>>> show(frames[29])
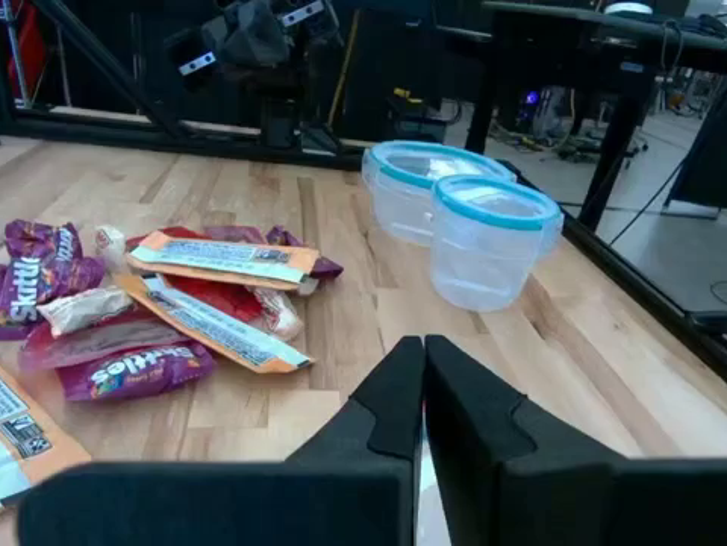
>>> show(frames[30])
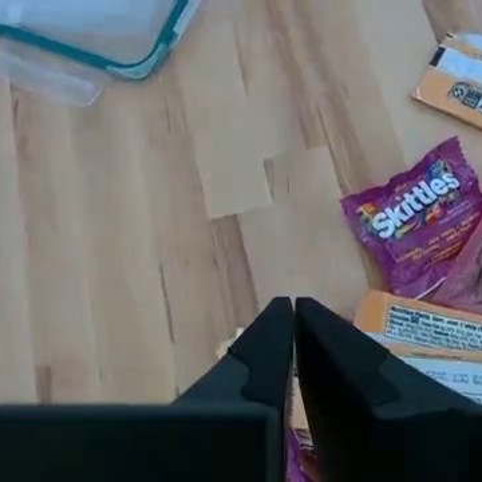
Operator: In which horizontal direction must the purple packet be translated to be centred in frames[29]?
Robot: right
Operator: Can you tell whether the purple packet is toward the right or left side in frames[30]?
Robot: right
